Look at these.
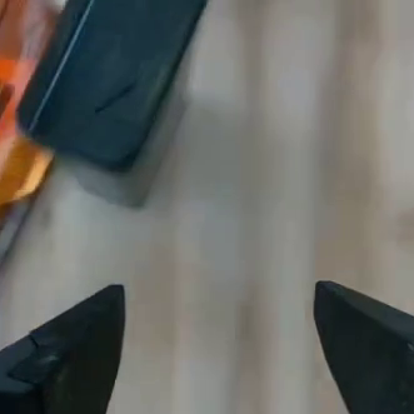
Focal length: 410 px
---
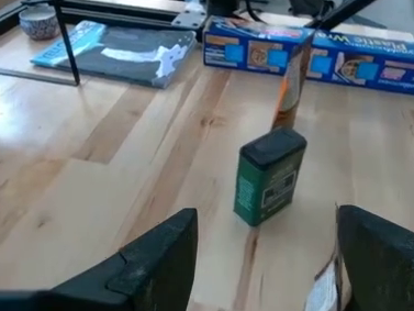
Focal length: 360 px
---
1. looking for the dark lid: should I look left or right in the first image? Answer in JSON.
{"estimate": "left"}
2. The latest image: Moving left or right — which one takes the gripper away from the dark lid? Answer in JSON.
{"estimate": "left"}
